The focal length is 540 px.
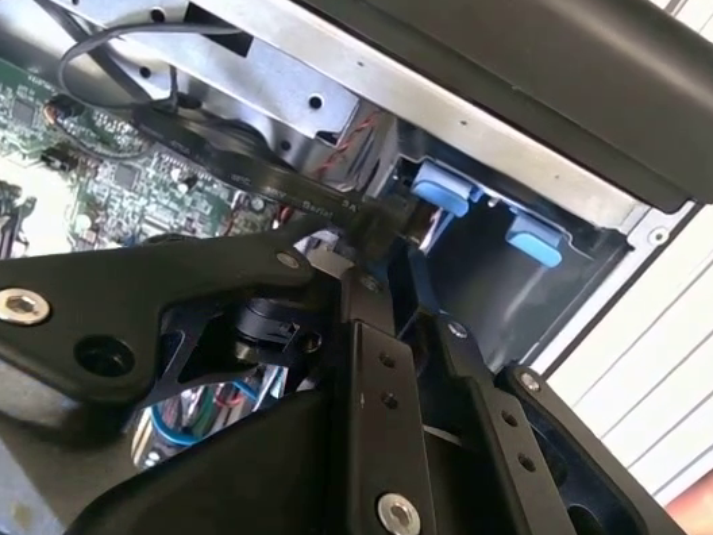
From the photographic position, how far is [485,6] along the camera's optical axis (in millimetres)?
118

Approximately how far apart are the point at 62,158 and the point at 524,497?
0.989 ft

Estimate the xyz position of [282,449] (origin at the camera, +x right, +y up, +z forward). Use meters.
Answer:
(-0.011, -0.026, 0.077)

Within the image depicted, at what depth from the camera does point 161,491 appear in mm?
62

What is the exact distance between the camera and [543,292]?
183 mm

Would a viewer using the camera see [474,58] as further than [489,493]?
Yes

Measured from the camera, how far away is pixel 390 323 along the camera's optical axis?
0.379 ft

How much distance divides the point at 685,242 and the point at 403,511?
1.024 ft

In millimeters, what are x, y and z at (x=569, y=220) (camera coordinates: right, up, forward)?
(61, 13, 154)

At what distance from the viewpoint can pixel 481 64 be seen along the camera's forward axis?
0.123 m

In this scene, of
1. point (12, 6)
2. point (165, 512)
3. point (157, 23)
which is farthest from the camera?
point (12, 6)

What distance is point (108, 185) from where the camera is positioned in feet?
0.997

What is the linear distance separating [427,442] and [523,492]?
0.019 meters

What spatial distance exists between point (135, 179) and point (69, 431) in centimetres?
25.9

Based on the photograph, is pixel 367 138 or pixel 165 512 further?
pixel 367 138

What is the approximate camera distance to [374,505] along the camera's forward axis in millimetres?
66

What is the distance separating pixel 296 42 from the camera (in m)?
0.124

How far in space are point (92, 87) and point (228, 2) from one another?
205mm

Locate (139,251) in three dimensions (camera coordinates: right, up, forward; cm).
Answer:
(-3.7, 0.3, 9.2)

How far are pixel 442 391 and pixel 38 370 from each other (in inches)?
2.84

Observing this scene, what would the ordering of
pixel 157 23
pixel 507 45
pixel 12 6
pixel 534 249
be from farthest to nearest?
pixel 12 6, pixel 157 23, pixel 534 249, pixel 507 45

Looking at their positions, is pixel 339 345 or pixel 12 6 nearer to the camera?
pixel 339 345

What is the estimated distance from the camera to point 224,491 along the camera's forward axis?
6.6cm
